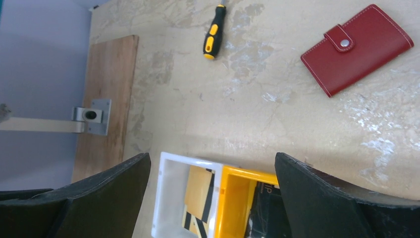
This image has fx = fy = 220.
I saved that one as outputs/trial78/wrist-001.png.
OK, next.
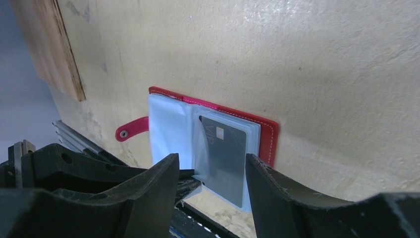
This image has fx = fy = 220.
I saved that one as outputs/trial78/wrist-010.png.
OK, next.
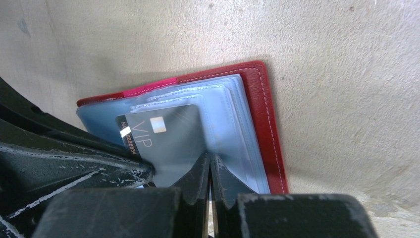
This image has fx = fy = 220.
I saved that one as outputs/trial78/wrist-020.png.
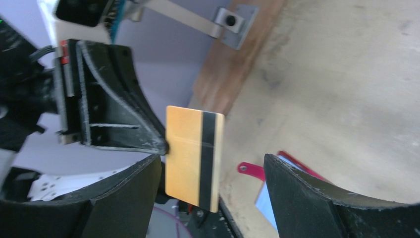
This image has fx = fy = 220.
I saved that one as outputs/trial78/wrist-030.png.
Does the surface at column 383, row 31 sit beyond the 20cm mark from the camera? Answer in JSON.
{"result": true}

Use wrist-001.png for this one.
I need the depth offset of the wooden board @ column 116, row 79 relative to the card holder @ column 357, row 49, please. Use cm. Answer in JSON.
{"result_cm": 30.3}

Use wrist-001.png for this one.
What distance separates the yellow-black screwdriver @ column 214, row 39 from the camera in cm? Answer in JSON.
{"result_cm": 39.4}

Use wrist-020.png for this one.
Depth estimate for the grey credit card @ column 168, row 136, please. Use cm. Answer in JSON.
{"result_cm": 15.0}

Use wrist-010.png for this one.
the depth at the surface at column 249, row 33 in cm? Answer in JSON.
{"result_cm": 15.3}

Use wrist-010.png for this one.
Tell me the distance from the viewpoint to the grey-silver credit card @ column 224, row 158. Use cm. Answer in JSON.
{"result_cm": 20.2}

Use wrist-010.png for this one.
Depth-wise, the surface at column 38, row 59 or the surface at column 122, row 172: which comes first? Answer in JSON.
{"result": "surface at column 122, row 172"}

